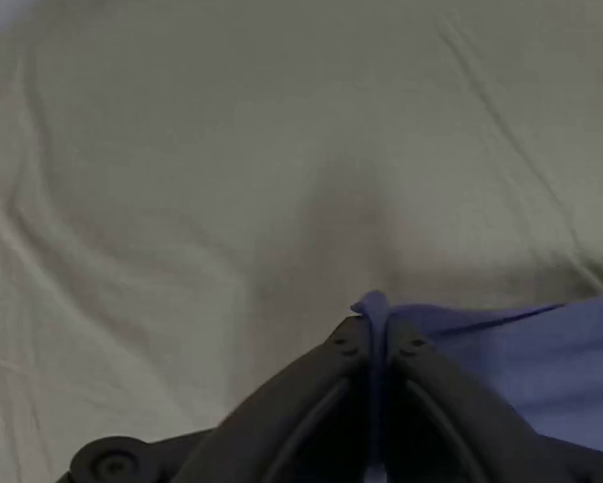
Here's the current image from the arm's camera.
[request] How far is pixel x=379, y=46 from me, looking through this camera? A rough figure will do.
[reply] 30 cm
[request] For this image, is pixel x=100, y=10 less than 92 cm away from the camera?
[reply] yes
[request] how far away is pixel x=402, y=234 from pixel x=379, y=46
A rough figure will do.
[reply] 20 cm
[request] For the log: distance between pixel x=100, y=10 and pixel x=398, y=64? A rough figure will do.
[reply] 48 cm
